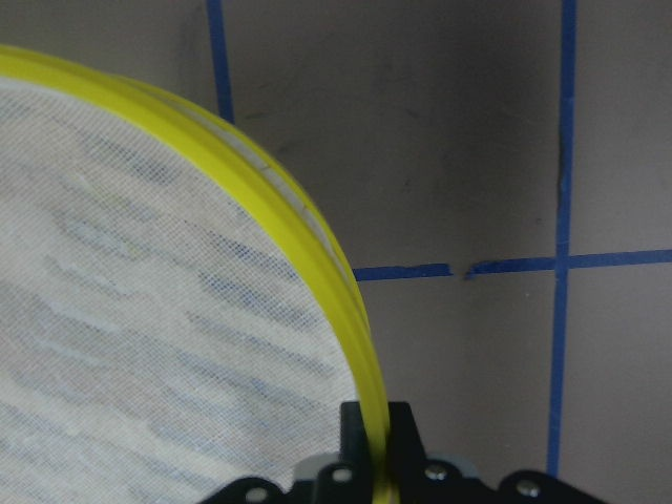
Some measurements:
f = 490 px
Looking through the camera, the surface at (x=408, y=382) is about 38.6 cm away.
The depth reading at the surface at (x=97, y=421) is 16.6 cm.
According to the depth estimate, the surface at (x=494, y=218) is 35.7 cm from the camera.
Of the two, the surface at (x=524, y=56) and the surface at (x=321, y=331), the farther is the surface at (x=524, y=56).
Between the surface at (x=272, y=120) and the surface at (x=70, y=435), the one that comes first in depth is the surface at (x=70, y=435).
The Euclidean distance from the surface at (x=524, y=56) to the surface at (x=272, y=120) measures 17.9 cm.
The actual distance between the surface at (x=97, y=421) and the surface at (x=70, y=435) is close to 1.1 cm.
